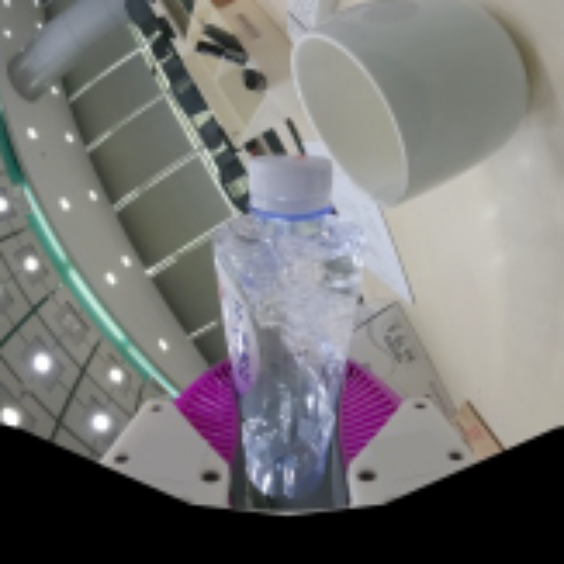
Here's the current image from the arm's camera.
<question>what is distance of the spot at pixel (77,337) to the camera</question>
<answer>8.3 feet</answer>
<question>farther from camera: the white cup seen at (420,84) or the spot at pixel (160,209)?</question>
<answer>the spot at pixel (160,209)</answer>
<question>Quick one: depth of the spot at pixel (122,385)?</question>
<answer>9.4 feet</answer>
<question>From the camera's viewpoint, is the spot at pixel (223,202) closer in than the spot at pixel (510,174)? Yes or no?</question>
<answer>no</answer>
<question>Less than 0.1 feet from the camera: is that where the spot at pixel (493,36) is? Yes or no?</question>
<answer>no</answer>
